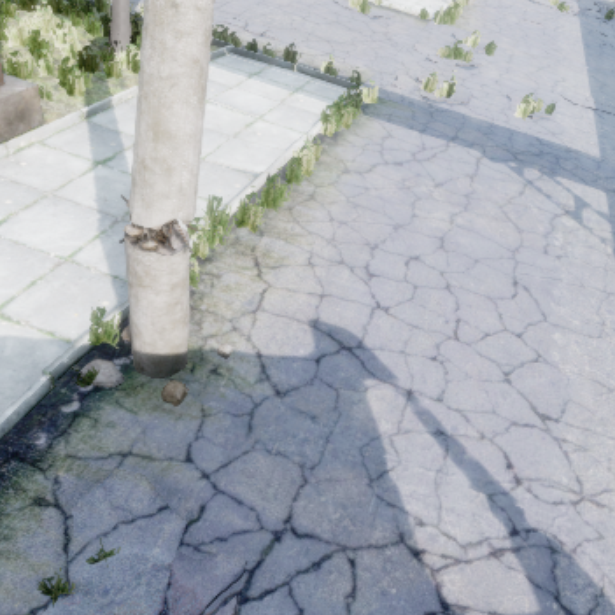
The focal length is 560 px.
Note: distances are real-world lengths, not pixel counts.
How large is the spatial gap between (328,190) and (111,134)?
11.2ft

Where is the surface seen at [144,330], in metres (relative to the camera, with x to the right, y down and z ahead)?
(-1.37, 0.19, 5.10)

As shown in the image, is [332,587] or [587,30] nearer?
[332,587]

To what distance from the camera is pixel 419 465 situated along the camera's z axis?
5.04m

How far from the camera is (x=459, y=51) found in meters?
15.5

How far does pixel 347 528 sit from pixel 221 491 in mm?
1051

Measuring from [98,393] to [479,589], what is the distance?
141 inches

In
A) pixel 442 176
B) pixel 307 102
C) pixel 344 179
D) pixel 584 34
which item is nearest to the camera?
pixel 344 179

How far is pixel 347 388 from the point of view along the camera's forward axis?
222 inches

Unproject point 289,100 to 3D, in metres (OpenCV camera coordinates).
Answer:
(-0.29, -4.11, 11.13)

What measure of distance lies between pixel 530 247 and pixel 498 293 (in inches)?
59.6

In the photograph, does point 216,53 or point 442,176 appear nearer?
point 442,176

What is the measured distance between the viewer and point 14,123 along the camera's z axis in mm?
8359

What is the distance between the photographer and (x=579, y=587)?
4325 millimetres

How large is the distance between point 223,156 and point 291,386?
467 centimetres

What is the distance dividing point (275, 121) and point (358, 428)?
6805mm

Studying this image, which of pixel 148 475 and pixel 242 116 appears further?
pixel 242 116

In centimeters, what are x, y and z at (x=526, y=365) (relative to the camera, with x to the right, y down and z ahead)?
(254, 66, 622)

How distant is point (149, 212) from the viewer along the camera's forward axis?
4420 mm

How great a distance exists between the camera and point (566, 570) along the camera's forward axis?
442cm

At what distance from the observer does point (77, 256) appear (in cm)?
664

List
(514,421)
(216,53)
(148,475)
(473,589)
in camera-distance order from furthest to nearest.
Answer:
1. (216,53)
2. (514,421)
3. (148,475)
4. (473,589)

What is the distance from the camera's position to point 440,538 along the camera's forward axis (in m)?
4.53
